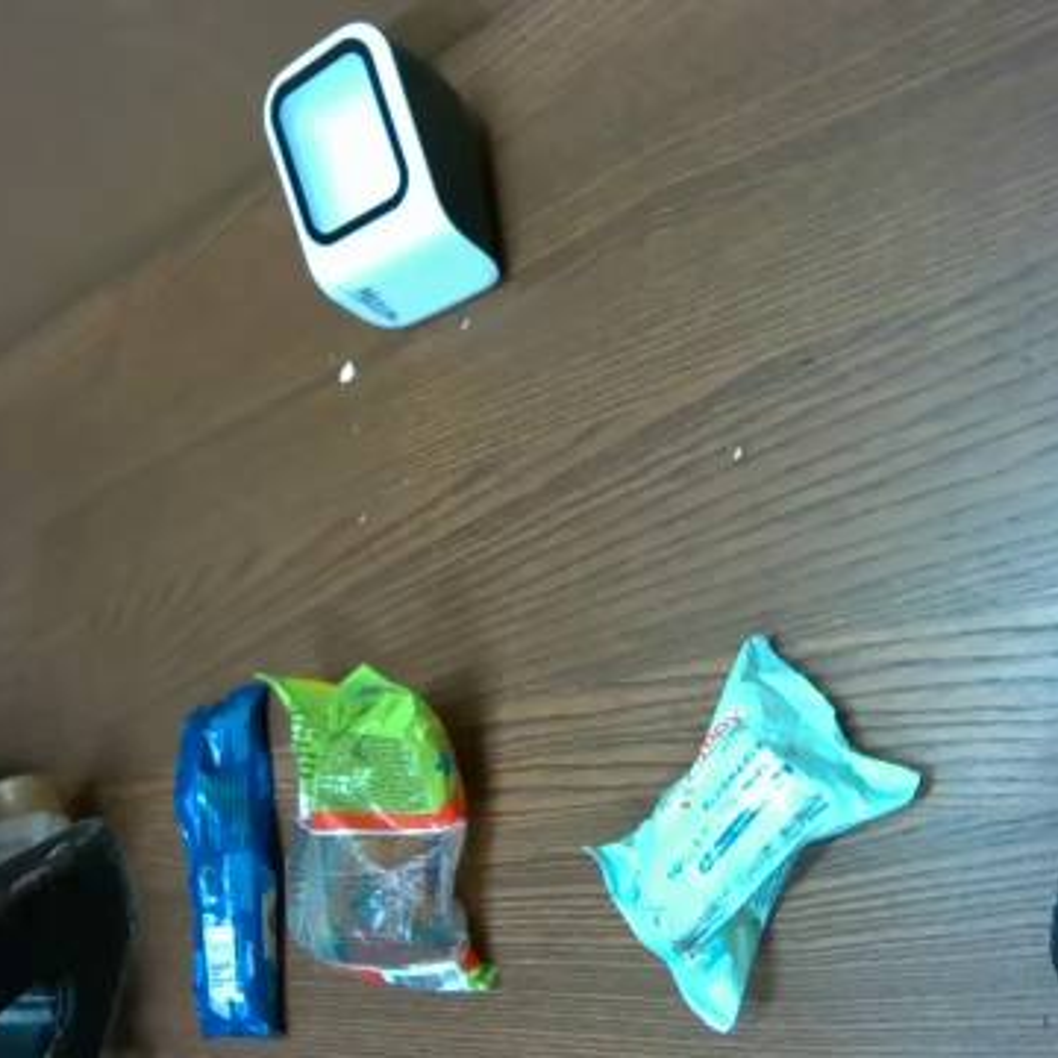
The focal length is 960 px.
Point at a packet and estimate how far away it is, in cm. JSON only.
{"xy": [783, 789], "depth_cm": 33.7}
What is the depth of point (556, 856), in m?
0.43
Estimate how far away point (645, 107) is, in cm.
46.5
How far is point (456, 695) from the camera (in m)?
0.48
